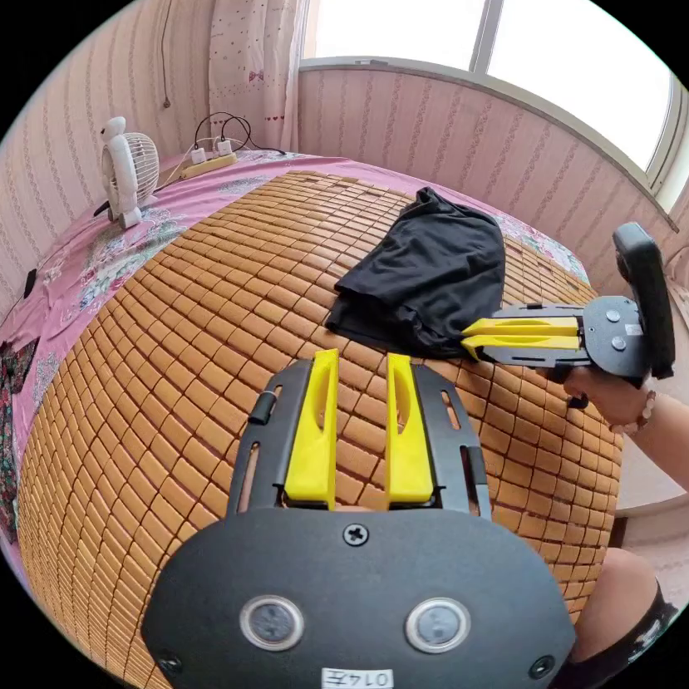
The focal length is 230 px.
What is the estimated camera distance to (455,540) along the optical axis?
0.130ft

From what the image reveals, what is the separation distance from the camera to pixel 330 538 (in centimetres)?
4.4

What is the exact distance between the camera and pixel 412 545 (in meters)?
0.041

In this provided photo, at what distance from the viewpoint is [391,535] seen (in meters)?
0.043

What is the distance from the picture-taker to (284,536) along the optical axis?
0.145 feet

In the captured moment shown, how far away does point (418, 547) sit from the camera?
0.040m
